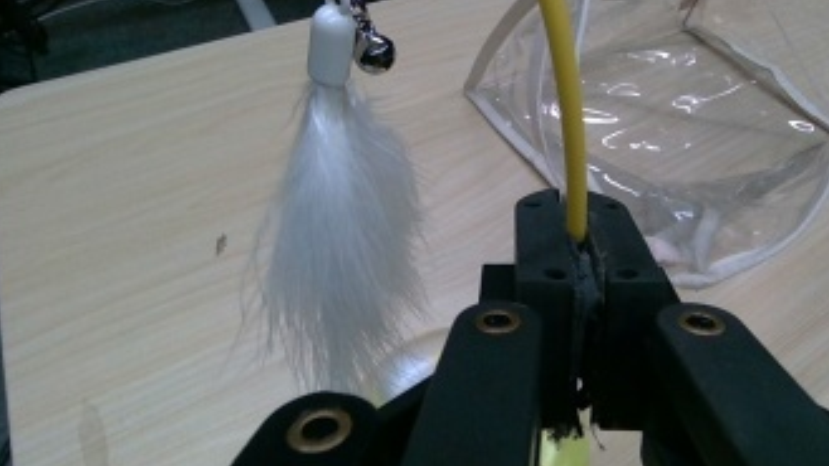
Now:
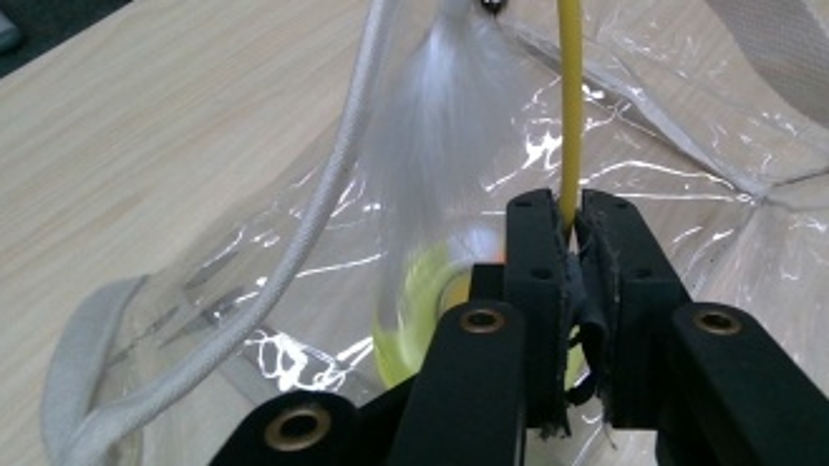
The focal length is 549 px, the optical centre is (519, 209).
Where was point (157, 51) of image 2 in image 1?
[481, 0]
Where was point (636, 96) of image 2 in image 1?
[771, 73]
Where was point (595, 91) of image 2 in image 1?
[744, 69]
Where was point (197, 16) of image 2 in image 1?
out of view
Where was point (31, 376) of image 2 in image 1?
[399, 110]
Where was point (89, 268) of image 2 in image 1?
[433, 76]
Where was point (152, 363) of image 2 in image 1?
[460, 121]
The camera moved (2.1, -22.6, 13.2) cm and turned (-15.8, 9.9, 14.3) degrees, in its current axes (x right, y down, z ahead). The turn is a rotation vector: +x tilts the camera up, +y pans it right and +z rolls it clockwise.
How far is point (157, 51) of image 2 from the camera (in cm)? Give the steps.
In image 1: (481, 0)
Lens distortion: small
Corrected for the turn = (481, 0) rotated by (15.8, -9.9, -14.3) degrees = (286, -177)
Shift in y = -177 − 51 = -228 px
Pixels from centre = -177 − 209 = -386 px
Depth = (focal length × move down − pixels from centre × move ahead) ÷ shift = (549 × (-22.6) − (-386) × 13.2) ÷ (-228) = (-12407.4 − (-5095.2)) ÷ (-228) = -7312.2 ÷ (-228) = 32.1 cm
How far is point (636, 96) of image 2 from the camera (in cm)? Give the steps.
In image 1: (771, 73)
Lens distortion: small
Corrected for the turn = (771, 73) rotated by (15.8, -9.9, -14.3) degrees = (626, -142)
Shift in y = -142 − 96 = -238 px
Pixels from centre = -142 − 209 = -351 px
Depth = (focal length × move down − pixels from centre × move ahead) ÷ shift = (549 × (-22.6) − (-351) × 13.2) ÷ (-238) = (-12407.4 − (-4633.2)) ÷ (-238) = -7774.2 ÷ (-238) = 32.7 cm
